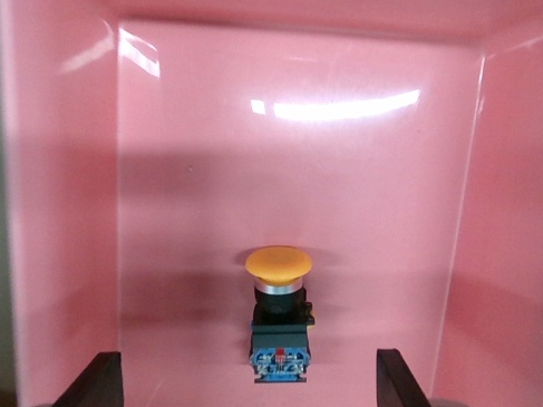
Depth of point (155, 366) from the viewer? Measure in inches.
11.7 in

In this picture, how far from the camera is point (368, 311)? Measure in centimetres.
28.9 cm

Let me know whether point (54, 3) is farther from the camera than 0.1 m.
yes

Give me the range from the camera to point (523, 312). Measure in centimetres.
21.0 cm

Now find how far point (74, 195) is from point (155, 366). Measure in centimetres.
14.2 cm

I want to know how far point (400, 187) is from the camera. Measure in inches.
10.7 in

